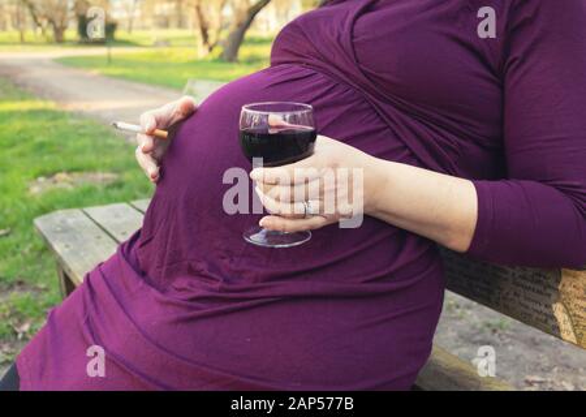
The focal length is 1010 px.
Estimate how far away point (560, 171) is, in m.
1.003
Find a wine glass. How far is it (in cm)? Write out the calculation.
Pixel: (276, 150)
Opposite edges: (275, 246), (278, 102)
Apparent span = √((278 - 275)² + (246 - 102)²) = 144 px
True span ≈ 14.0 cm
Depth = focal length · true span / apparent span = 1010 · 14.0 / 144 = 98.2 cm
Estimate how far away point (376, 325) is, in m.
1.008
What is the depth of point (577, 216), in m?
1.003
